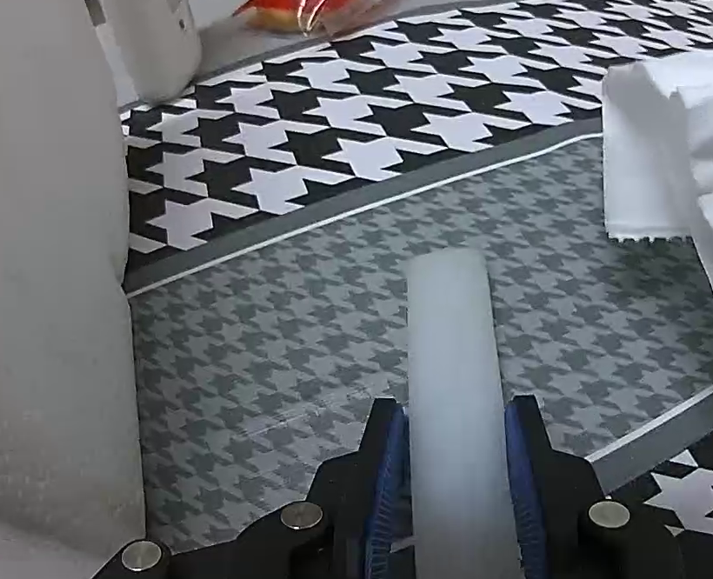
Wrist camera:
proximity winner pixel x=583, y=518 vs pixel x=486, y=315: pixel x=583, y=518
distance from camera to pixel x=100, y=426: 5in
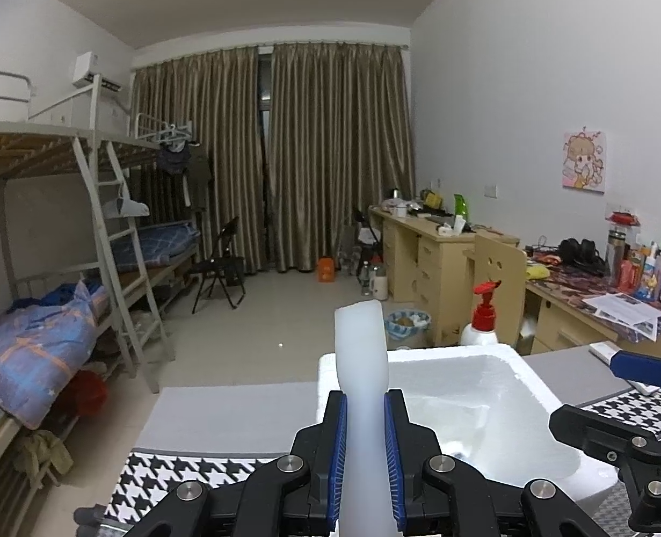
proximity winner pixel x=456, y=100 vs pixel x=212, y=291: pixel x=456, y=100
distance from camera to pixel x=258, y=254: 147in
